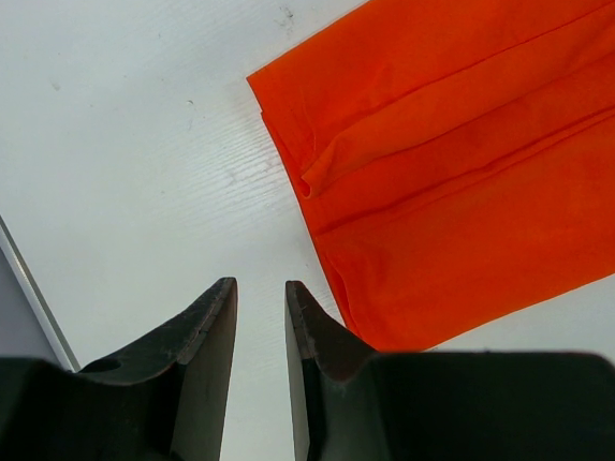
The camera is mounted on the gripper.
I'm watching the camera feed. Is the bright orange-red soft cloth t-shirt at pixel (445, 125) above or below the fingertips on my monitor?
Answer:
Above.
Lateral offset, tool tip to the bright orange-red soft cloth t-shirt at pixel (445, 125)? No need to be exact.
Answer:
Right 12 cm.
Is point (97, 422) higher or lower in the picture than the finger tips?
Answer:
Lower.
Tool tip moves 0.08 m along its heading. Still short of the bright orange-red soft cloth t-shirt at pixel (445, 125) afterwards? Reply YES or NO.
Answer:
YES.
